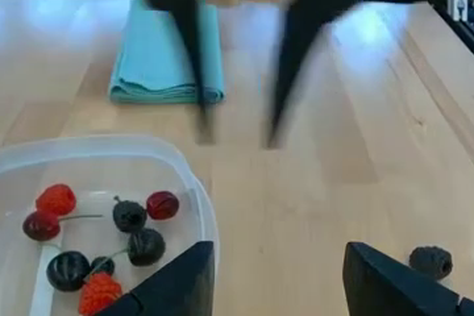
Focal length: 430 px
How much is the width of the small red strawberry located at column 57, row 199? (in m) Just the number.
0.026
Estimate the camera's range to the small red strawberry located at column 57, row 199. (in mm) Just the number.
305
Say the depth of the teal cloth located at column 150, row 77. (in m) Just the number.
0.430
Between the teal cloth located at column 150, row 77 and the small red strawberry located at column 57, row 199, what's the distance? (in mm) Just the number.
179
